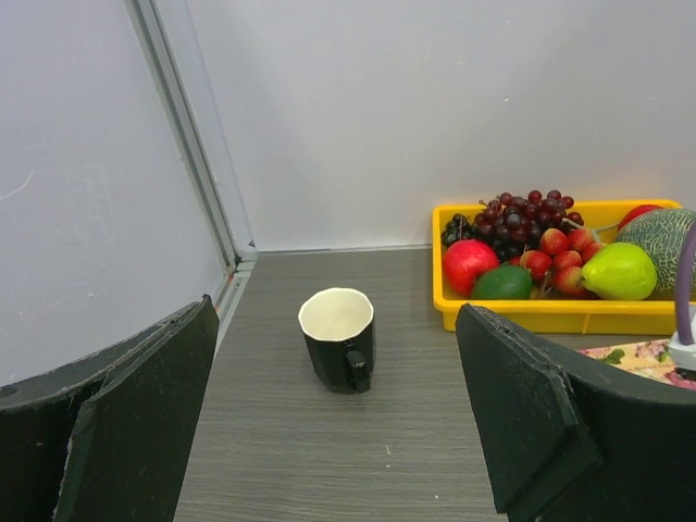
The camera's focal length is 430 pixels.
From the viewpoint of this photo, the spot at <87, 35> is 47.6 cm away.
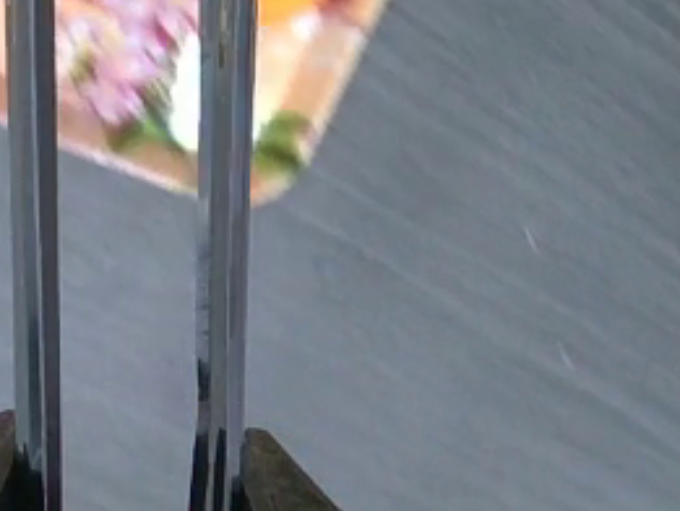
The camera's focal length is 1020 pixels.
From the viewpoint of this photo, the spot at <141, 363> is 32.7 cm away.
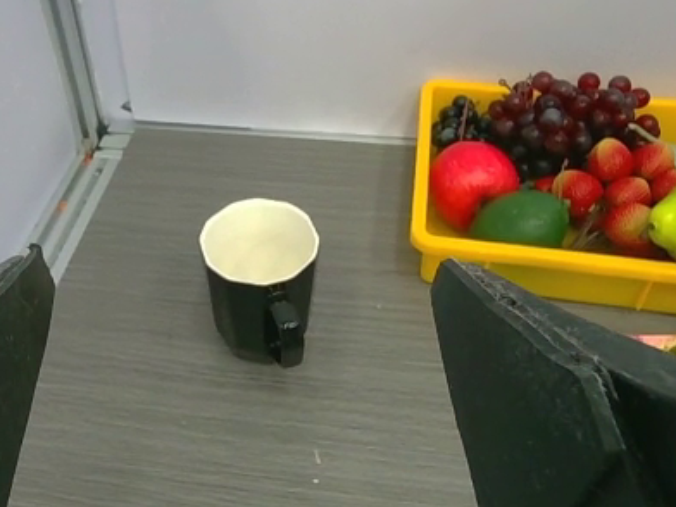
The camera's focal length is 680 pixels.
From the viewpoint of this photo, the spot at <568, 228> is 57.7 cm away.
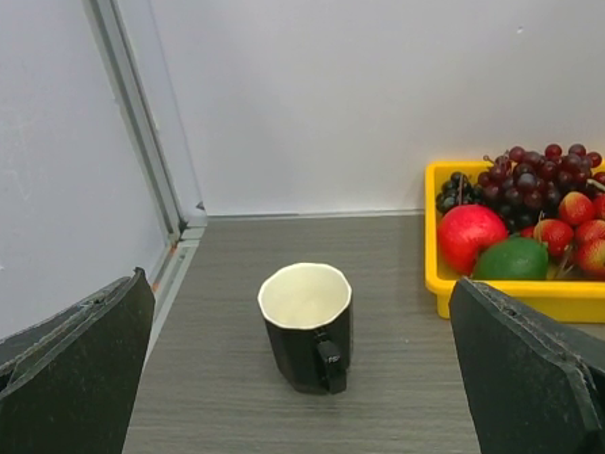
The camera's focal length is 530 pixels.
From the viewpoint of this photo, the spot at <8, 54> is 49.6 cm away.
